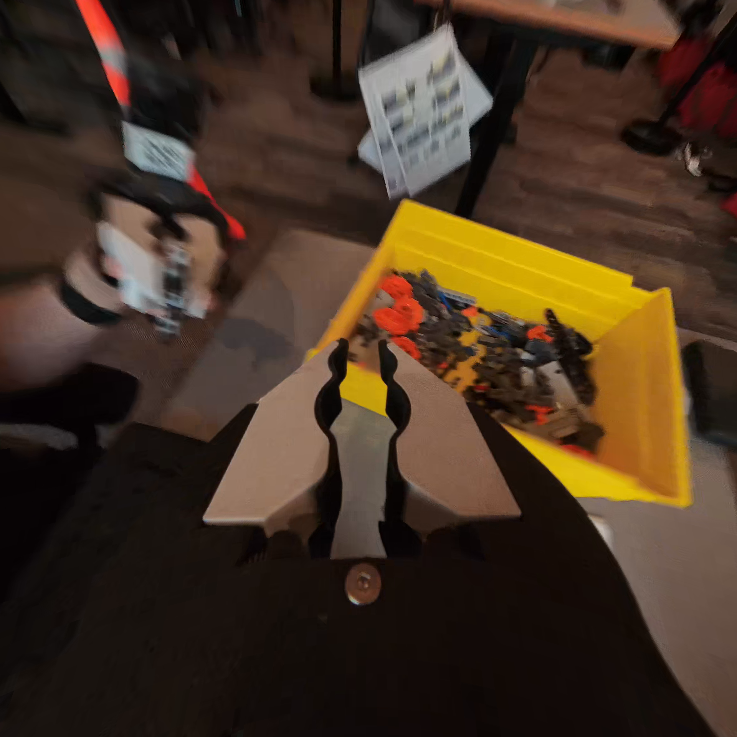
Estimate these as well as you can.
The surface at <606, 479> is how far from the camera?
1: 0.441 meters
2: 0.158 meters
3: 0.222 meters
4: 0.313 meters

3: 0.222 meters

Which is the closer of the two, the yellow bin at <498, 255> or the surface at <601, 40>?
1: the surface at <601, 40>
2: the yellow bin at <498, 255>

2: the yellow bin at <498, 255>

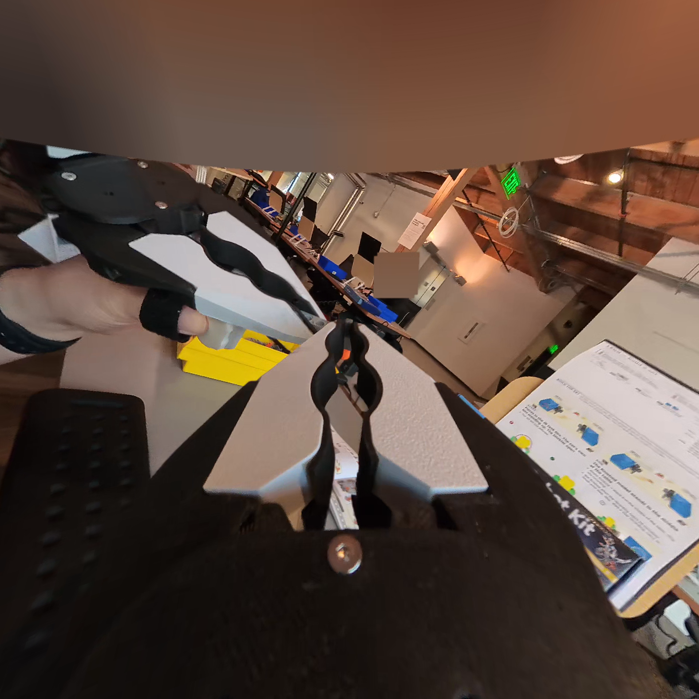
The yellow bin at <234, 359> is how far from the camera?
1: 0.510 meters
2: 3.861 meters
3: 1.966 meters
4: 1.002 meters

1: 0.510 meters

Which is the closer of the two, the surface at <177, 596> or the surface at <68, 266>?
1: the surface at <177, 596>
2: the surface at <68, 266>

1: the surface at <177, 596>

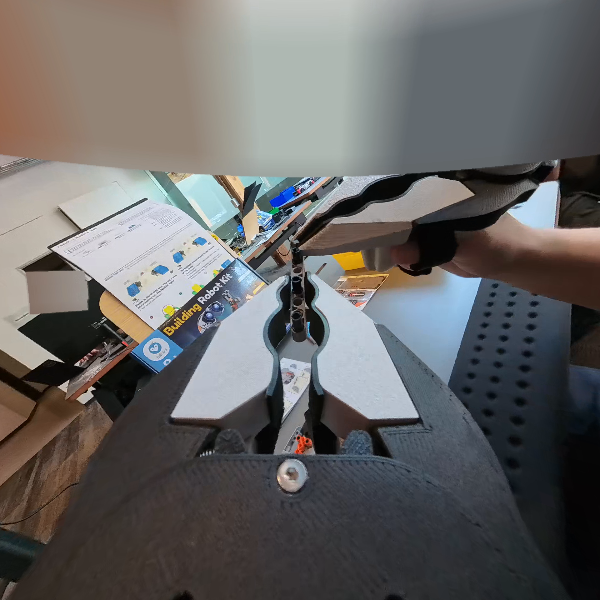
The grey table at <422, 324> is how far from the camera?
1: 0.437 meters
2: 0.708 meters

1: 0.437 meters

Which is the closer of the two, the blue kit box at <194, 321> or the surface at <496, 260>?
1: the surface at <496, 260>
2: the blue kit box at <194, 321>

1: the surface at <496, 260>

